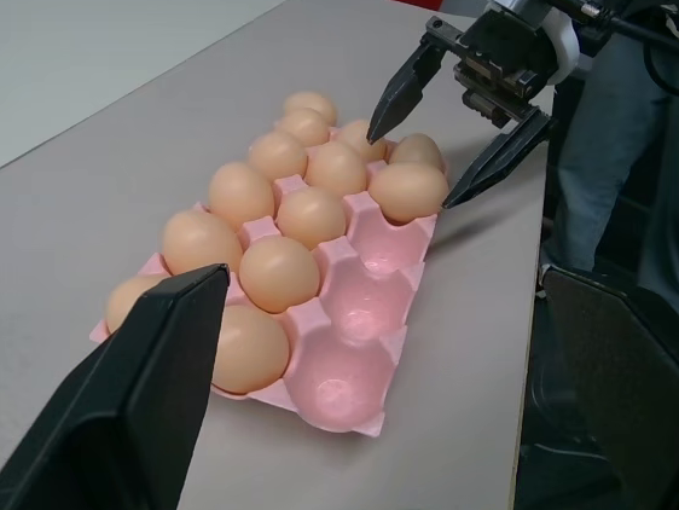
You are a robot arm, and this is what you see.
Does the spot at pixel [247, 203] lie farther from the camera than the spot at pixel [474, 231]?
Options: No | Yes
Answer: No
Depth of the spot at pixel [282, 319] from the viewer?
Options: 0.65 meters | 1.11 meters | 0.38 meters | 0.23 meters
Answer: 0.23 meters
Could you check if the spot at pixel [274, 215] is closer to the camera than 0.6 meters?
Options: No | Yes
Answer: Yes
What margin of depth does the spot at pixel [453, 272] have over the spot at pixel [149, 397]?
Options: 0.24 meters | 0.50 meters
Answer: 0.24 meters
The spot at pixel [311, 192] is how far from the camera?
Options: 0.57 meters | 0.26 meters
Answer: 0.26 meters
